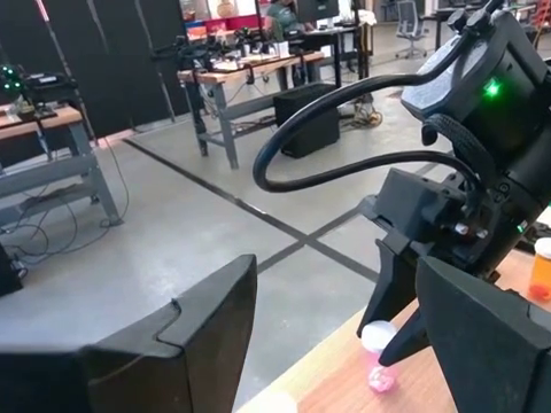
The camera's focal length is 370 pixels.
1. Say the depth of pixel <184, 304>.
Estimated at 7.5 centimetres.
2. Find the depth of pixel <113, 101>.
It's roughly 434.2 centimetres from the lens.
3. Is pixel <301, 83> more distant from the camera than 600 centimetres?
No
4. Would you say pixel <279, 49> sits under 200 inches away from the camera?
Yes
